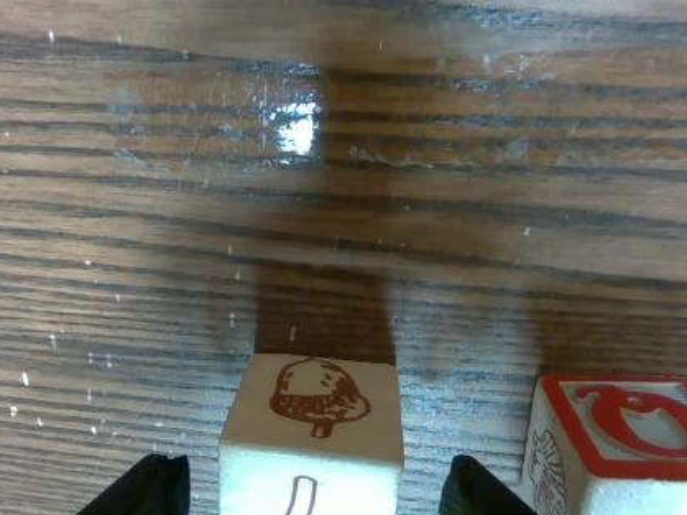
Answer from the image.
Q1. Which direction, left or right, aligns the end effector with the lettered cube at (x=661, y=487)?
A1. Right!

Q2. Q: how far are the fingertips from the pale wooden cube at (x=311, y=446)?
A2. It measures 13 millimeters.

